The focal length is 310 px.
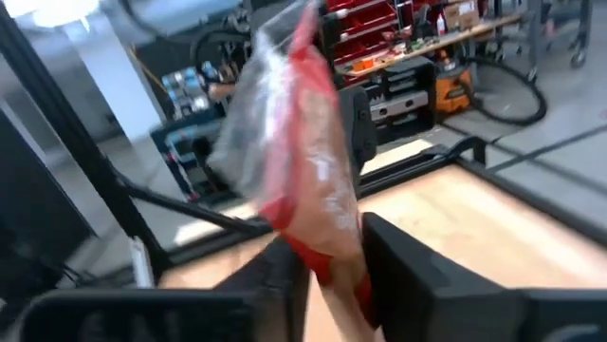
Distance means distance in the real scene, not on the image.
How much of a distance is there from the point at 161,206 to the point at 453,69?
3088 millimetres

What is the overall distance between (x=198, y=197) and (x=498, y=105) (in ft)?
9.690

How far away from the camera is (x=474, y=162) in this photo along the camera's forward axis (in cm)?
67.6

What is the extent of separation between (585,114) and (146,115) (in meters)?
4.988

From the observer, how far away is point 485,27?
9.872ft

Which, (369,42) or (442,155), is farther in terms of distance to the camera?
(369,42)

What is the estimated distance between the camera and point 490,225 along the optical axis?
518mm

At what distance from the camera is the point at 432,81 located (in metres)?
0.218

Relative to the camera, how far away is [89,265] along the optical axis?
8.718 ft

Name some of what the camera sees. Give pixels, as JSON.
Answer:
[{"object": "clear-wrapped bag", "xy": [295, 142]}]

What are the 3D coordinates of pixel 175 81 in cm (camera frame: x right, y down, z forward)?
(-105.2, -75.1, 249.6)

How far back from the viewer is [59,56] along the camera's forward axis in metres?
4.131

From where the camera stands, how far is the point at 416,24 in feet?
11.058

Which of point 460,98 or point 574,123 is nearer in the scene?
point 574,123

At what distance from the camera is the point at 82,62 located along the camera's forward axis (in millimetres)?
4177

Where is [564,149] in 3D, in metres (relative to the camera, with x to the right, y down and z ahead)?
(1.720, -0.157, 2.010)

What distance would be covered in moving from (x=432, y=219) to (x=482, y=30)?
10.561 ft

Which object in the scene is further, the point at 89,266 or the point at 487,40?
the point at 487,40
